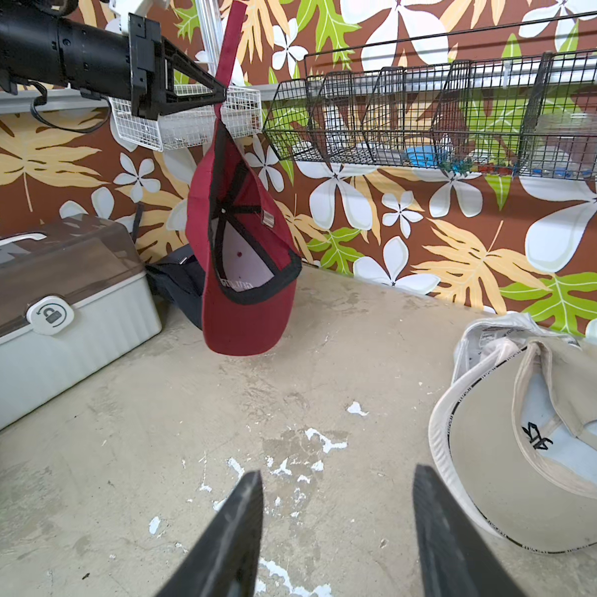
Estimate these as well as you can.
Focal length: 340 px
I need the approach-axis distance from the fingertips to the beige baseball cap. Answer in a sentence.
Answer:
The remaining forward travel before the fingers are even with the beige baseball cap is 21.0 cm.
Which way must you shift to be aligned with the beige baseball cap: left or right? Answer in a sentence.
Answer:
Horizontally, the beige baseball cap is offset from the gripper to the right.
